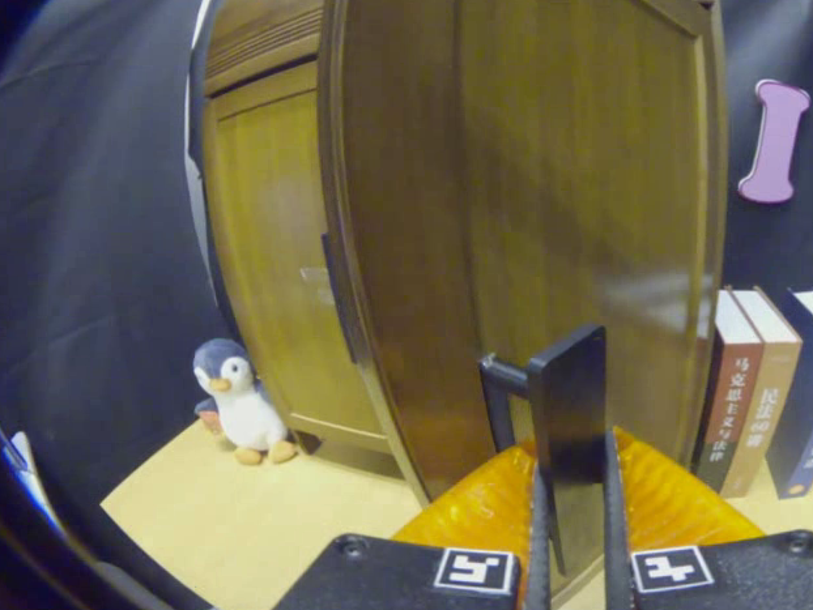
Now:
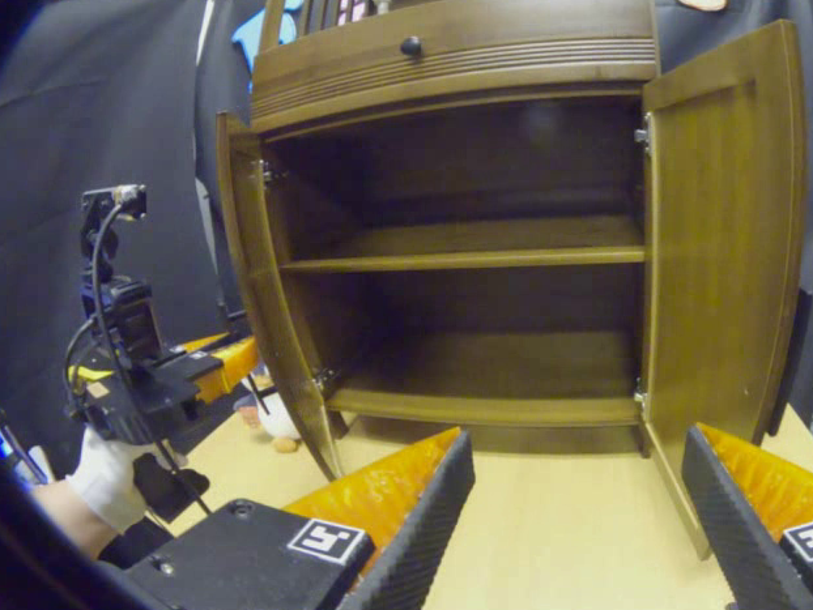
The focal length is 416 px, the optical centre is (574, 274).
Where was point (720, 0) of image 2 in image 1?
out of view
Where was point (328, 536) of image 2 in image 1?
on the gripper
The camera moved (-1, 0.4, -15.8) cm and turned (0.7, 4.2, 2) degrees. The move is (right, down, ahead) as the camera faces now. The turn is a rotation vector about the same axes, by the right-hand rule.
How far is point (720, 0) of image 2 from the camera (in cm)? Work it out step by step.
Same point in image 1: out of view, so can't triangulate
Depth by eye ≈ 84.7 cm
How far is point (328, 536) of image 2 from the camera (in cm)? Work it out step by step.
Same point in image 1: it moves with the camera, so can't triangulate
Depth by eye ≈ 6.5 cm
